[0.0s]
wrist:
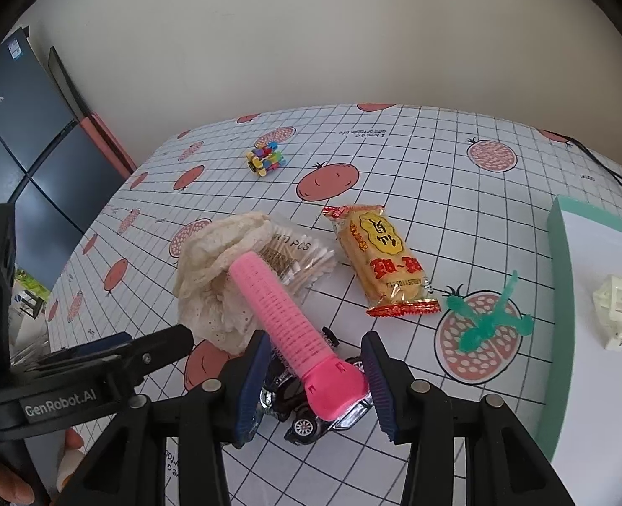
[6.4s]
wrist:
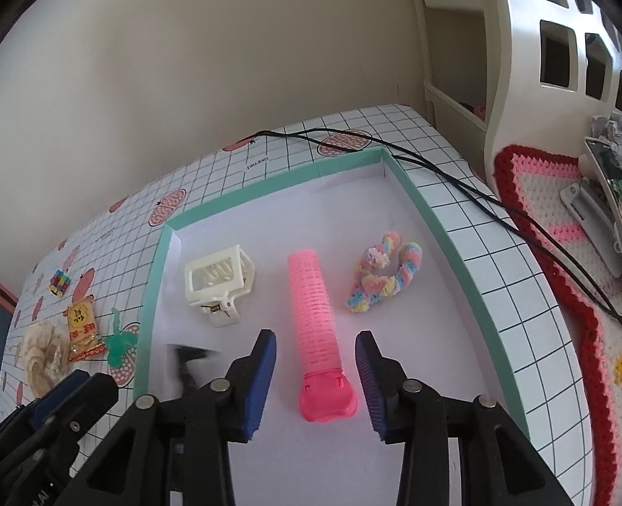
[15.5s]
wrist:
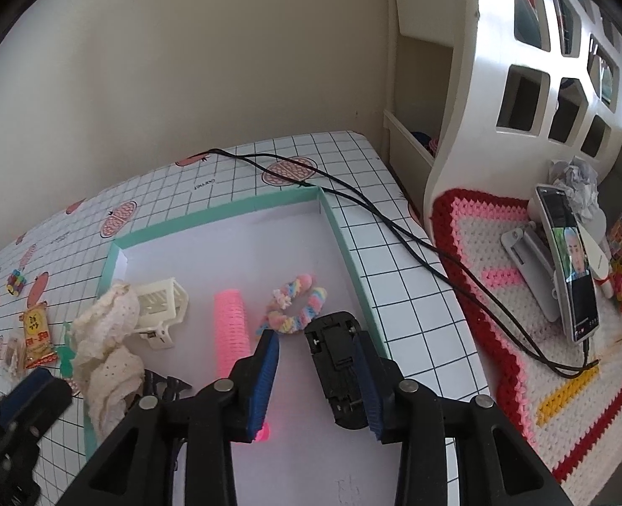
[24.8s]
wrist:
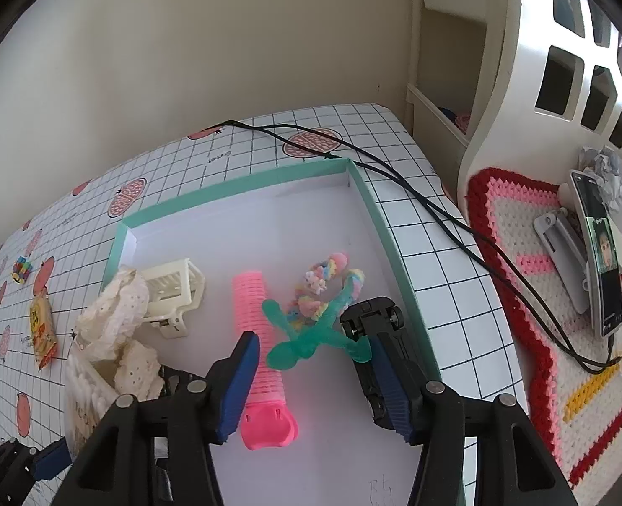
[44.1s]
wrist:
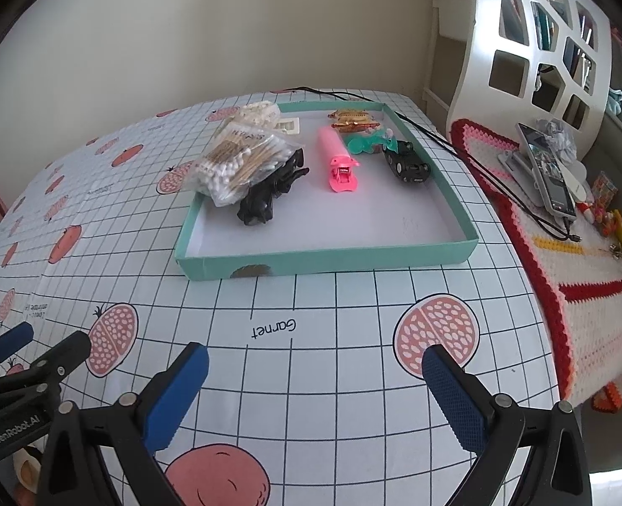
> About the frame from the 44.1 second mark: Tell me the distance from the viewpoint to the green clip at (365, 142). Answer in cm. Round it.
26
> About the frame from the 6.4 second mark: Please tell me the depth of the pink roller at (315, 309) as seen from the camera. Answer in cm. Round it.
14
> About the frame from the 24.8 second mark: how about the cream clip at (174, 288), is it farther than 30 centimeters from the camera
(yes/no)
No.
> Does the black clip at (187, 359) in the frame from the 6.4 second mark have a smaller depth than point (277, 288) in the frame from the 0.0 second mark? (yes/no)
No.
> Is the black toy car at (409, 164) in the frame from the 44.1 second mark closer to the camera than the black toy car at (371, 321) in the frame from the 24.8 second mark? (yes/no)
No.
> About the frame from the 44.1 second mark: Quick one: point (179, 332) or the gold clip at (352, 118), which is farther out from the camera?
gold clip at (352, 118)
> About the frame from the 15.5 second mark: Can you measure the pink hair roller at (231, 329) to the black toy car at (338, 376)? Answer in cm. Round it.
7
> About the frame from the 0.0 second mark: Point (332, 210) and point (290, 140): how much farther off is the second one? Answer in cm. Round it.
17
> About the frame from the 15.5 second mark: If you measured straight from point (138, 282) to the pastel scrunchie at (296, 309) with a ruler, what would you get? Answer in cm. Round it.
17
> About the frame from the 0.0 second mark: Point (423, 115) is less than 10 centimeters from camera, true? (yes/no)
No.
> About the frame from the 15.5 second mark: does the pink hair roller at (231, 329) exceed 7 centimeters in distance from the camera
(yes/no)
Yes.
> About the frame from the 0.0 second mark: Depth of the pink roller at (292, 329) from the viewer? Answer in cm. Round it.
12
